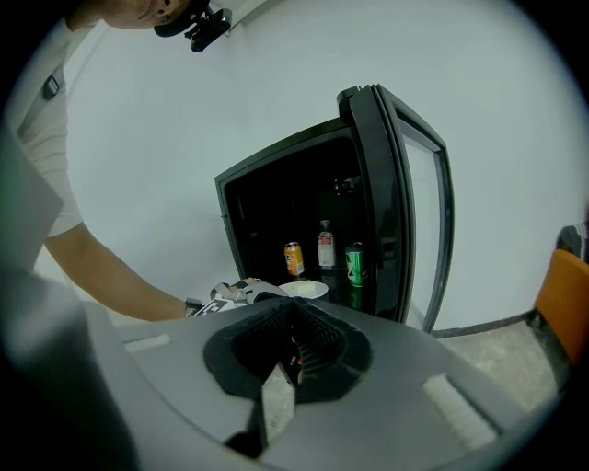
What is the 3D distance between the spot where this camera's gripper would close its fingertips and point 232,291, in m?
0.20

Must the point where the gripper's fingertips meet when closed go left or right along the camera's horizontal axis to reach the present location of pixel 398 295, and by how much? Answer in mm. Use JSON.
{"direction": "right", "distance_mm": 145}

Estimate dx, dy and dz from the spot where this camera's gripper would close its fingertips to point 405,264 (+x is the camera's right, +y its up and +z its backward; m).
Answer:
(0.140, 0.015, -0.033)

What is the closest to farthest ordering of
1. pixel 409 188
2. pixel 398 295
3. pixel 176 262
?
pixel 409 188, pixel 398 295, pixel 176 262

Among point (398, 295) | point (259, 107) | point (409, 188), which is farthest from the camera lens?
point (259, 107)

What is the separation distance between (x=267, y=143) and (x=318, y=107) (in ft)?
1.08

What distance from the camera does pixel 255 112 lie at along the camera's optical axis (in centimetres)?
66.4

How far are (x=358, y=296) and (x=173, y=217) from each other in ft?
2.35

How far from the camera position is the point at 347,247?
1.249 feet

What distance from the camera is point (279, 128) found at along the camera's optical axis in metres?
0.64

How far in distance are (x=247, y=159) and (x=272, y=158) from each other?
7.0 cm

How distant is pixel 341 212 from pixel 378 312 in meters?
0.38

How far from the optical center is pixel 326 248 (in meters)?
0.51

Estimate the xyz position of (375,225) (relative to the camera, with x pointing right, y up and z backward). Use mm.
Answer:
(101, 8, -159)

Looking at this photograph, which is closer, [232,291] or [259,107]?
[232,291]

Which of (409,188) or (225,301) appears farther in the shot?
(225,301)

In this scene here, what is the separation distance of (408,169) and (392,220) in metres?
0.06

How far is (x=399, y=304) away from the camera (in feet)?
0.50

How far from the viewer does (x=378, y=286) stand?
6.90 inches

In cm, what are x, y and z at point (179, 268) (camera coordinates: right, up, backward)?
(-46.4, -14.3, -45.4)

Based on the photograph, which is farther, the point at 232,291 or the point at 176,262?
the point at 176,262

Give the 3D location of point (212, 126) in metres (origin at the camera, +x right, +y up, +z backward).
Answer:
(-0.439, 0.564, -0.568)

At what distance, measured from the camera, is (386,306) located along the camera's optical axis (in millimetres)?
169

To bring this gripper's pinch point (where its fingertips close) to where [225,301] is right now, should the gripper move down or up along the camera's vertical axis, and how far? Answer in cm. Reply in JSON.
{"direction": "down", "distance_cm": 6.8}

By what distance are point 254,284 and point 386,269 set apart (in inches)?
9.54

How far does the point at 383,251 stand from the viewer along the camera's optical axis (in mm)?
158

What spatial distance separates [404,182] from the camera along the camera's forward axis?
4.64 inches
